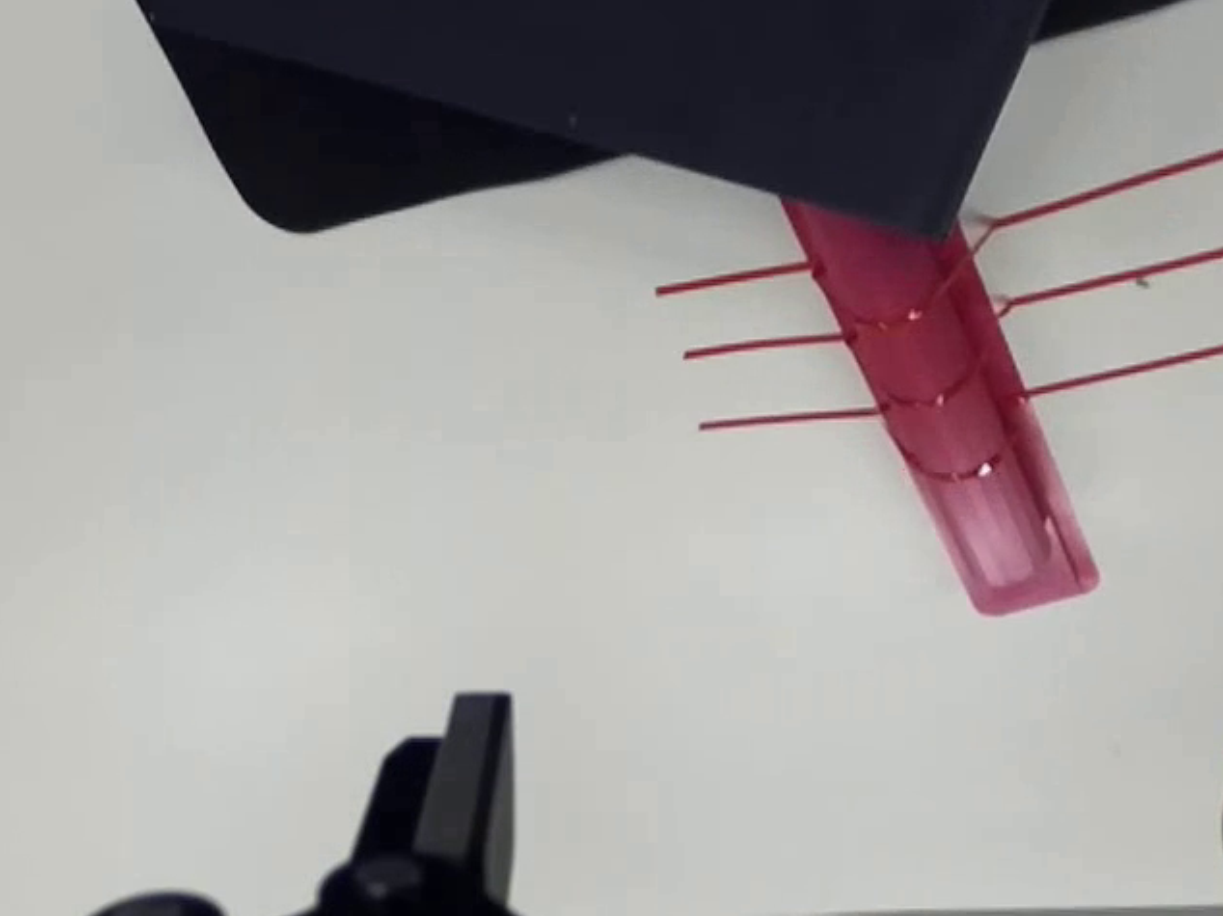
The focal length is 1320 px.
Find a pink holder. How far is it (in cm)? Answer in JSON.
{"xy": [934, 407], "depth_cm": 39.9}
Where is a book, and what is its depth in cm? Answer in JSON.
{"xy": [589, 31], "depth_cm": 31.4}
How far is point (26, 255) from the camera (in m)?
0.449
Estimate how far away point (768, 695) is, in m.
0.533
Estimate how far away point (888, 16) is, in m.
0.301
